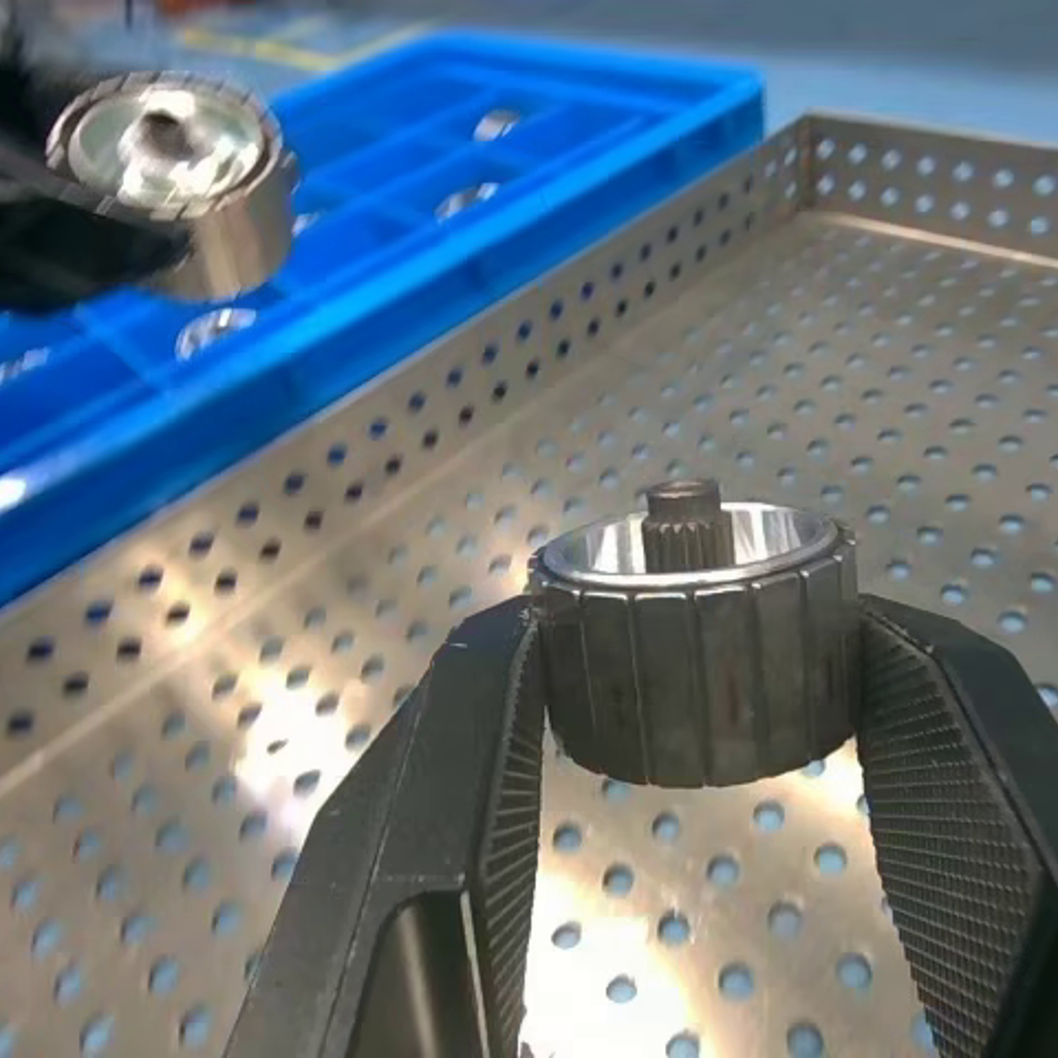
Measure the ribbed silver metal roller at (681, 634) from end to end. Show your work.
Physical size ≈ 3.2 cm
Endpoints: (544, 644), (859, 623)
Size in the image = √((859 − 544)² + (644 − 623)²) = 316 px
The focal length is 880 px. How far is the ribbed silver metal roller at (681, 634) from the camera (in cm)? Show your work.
Distance from the camera = focal length × physical size ÷ size in the image = 880 × 3.2 ÷ 316 = 8.9 cm
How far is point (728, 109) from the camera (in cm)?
35.5
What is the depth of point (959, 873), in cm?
6.8
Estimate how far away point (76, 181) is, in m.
0.164
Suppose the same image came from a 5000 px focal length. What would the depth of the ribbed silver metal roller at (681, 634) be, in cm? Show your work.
Distance from the camera = focal length × physical size ÷ size in the image = 5000 × 3.2 ÷ 316 = 50.6 cm
